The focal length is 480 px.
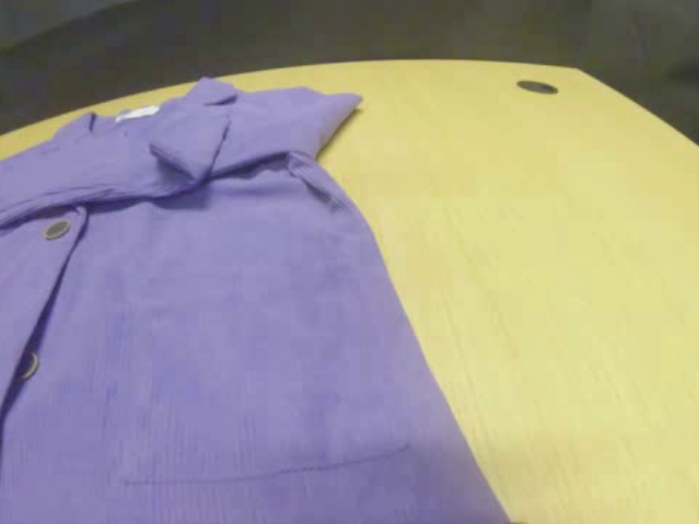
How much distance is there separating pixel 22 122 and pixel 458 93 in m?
0.678

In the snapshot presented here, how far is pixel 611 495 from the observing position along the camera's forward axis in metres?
0.136

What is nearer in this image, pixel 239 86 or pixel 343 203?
pixel 343 203

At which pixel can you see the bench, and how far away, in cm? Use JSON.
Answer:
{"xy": [646, 339], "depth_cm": 19.9}

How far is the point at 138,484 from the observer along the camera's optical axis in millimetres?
148

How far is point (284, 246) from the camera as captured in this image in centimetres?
25.9

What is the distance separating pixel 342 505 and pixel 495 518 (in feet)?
0.185

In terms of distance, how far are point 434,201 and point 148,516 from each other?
25.8cm

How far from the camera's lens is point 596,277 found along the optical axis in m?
0.237

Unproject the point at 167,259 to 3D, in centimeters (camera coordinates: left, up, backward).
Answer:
(10.6, 0.4, -25.8)

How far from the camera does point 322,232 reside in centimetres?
26.6

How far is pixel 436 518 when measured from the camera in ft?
0.449

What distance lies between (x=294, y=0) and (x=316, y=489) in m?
0.656

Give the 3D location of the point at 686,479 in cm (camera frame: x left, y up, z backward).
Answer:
(-14.1, -9.7, -13.5)

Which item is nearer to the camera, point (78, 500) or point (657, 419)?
point (78, 500)

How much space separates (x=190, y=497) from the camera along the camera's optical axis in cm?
14.5

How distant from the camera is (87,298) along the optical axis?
0.774ft

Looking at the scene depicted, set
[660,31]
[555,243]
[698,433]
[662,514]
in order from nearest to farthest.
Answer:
[662,514]
[698,433]
[555,243]
[660,31]
